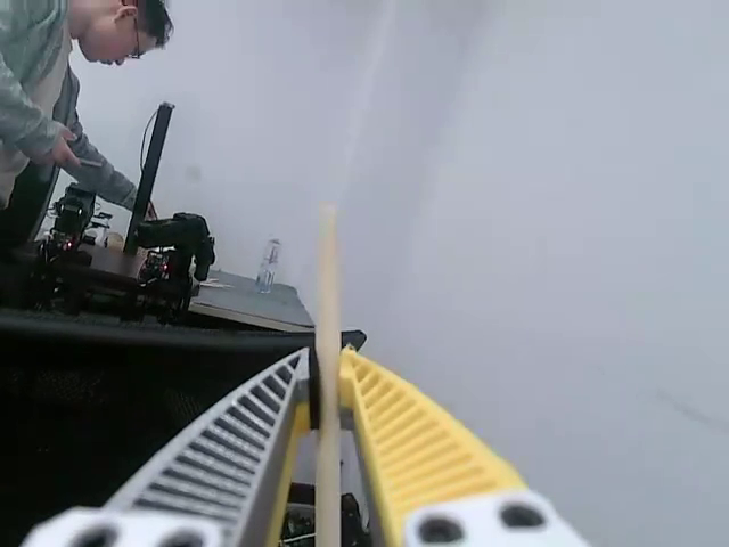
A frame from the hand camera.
Identify whichever of point 601,437 and point 492,144 lies farther from the camera.
a) point 601,437
b) point 492,144
b
What's the distance to point 460,354 from the camera position?
a) 1.20 m
b) 0.65 m
a
Who is nearer to the camera, point 387,30 or point 496,328?
a) point 387,30
b) point 496,328
b
i need the depth for point 188,125
a) 1.11 m
b) 1.73 m
b
Measure point 460,354 to point 188,125, straight line.
a) 1.17 m
b) 0.39 m
c) 0.81 m
d) 0.56 m
a
